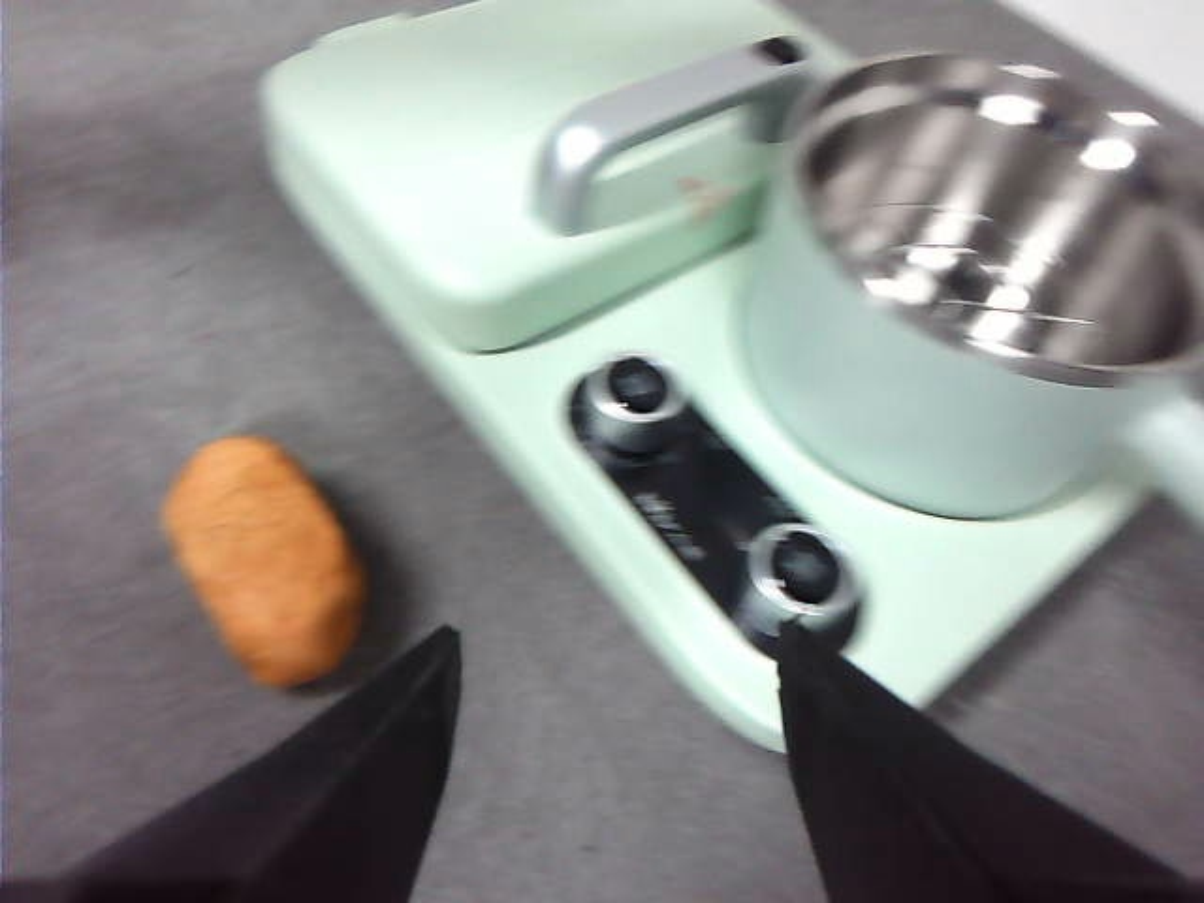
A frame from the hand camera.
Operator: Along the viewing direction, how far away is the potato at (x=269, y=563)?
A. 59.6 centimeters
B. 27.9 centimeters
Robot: B. 27.9 centimeters
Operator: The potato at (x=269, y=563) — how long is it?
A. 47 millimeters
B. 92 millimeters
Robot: B. 92 millimeters
